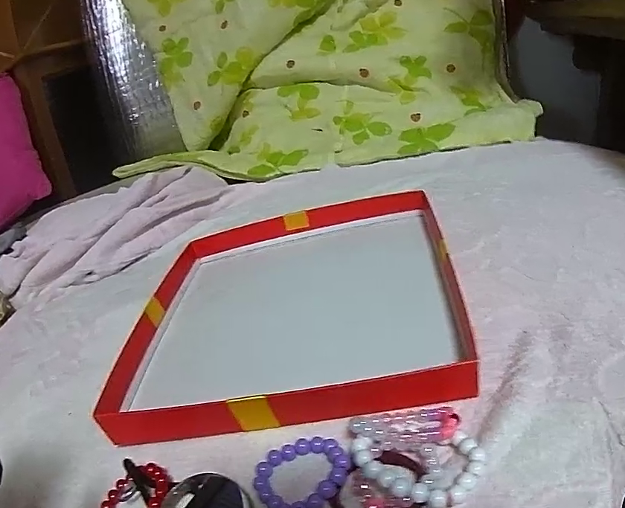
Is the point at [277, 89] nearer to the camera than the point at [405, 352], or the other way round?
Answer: The point at [405, 352]
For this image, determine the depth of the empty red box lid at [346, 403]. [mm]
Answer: 257 millimetres
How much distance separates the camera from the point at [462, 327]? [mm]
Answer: 297 millimetres
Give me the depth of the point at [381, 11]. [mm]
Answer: 887 millimetres
